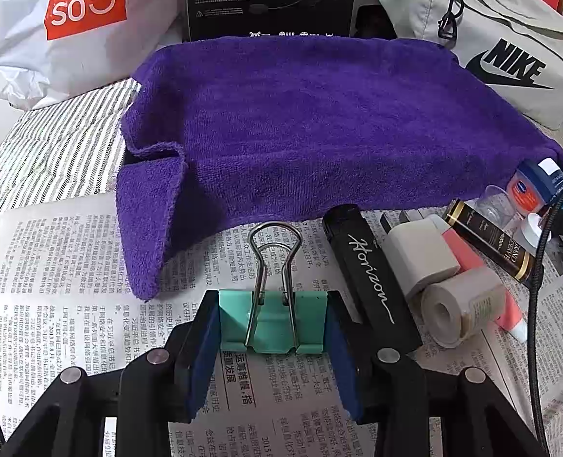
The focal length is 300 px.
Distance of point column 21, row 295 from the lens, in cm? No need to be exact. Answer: That's 11 cm.
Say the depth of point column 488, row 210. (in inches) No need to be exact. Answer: The camera is 7 in from point column 488, row 210.
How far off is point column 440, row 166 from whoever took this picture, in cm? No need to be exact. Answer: It's 15 cm away.
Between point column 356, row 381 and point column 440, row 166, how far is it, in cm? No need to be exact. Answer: About 13 cm.
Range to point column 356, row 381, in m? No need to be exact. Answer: Looks like 0.07 m.
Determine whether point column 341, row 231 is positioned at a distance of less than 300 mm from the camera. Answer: yes
